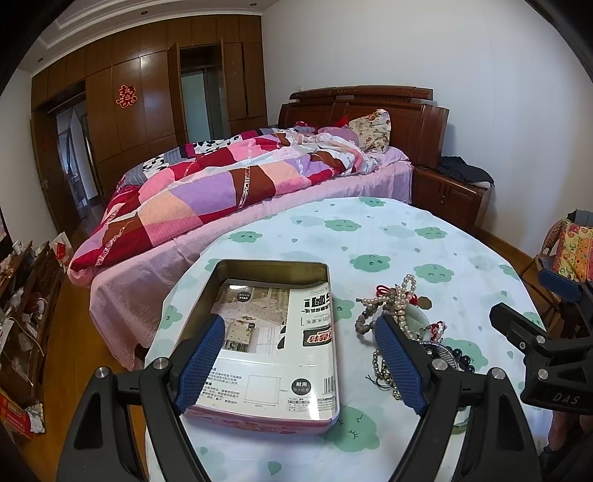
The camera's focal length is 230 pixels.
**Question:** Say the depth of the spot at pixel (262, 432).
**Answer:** 0.156 meters

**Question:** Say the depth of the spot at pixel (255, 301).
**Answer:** 0.293 meters

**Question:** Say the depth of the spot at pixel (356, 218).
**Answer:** 0.459 meters

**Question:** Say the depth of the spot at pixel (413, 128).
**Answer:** 1.311 meters

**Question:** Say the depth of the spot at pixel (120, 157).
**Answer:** 2.083 meters

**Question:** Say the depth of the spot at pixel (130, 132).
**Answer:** 2.015 meters

